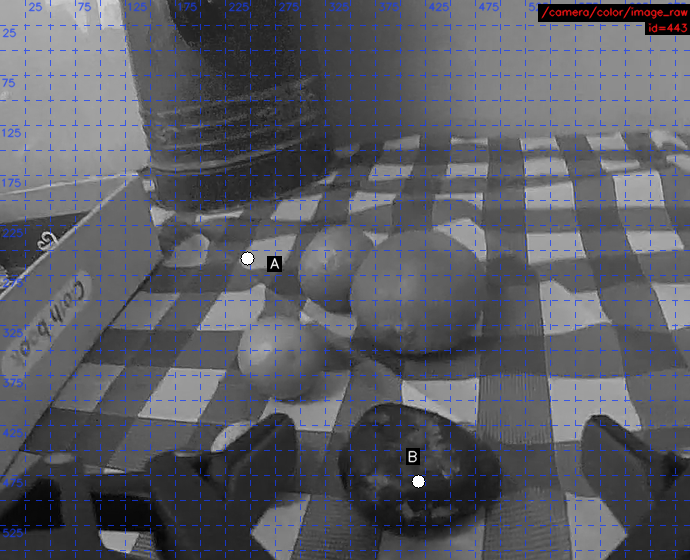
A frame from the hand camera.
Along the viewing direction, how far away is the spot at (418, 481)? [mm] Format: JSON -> {"answer_mm": 146}
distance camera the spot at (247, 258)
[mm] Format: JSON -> {"answer_mm": 334}
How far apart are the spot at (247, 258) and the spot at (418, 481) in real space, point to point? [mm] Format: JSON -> {"answer_mm": 212}
